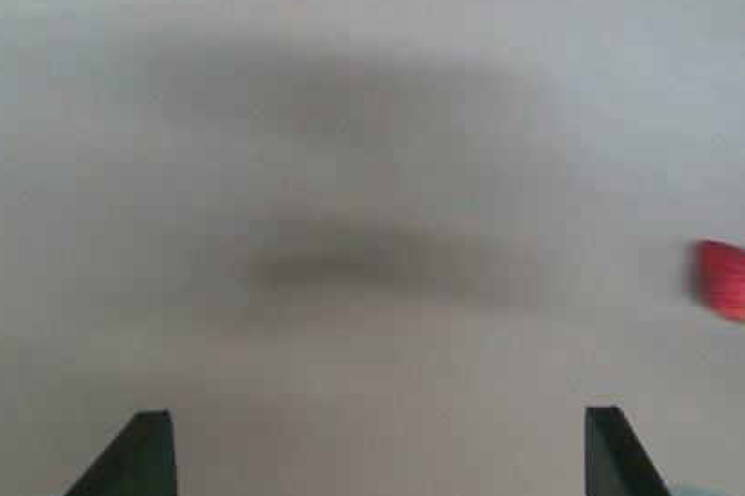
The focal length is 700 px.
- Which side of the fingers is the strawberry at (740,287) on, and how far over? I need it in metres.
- 0.145 metres right
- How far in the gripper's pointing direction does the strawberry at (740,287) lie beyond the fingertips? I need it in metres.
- 0.129 metres
